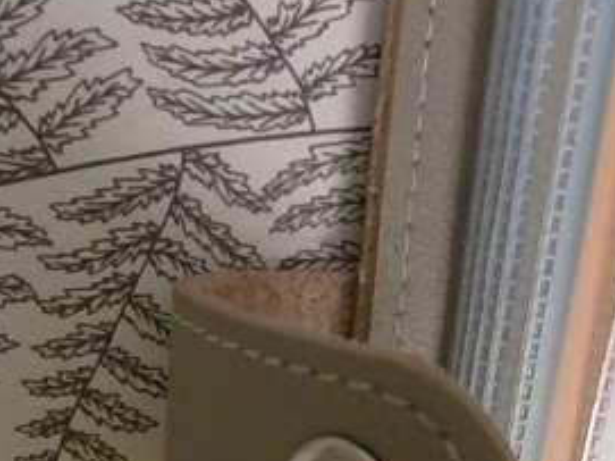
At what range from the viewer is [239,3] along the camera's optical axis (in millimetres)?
82

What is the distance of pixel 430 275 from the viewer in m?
0.086

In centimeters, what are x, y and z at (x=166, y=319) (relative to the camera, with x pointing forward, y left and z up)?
(8.6, 1.4, -0.9)

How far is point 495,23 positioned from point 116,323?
4.5 cm

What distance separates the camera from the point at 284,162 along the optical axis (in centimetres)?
8.7

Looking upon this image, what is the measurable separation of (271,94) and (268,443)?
0.036 metres

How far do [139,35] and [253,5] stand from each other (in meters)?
0.011

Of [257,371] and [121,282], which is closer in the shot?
[257,371]

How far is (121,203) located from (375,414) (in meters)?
0.037

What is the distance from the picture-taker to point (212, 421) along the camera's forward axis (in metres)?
0.067

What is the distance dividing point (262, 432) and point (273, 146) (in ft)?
0.106

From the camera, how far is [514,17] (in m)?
0.080

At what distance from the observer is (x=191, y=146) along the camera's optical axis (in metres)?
0.083

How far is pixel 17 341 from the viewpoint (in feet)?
0.269

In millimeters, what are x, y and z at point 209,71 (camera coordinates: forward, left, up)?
(83, 9, 15)

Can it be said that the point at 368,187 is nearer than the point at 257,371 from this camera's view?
No

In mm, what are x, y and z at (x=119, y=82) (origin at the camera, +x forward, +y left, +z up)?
(80, 17, 13)

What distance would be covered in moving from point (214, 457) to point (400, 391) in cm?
1.9

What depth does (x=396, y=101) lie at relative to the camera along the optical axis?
0.085m

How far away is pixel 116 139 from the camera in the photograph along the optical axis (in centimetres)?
8.1
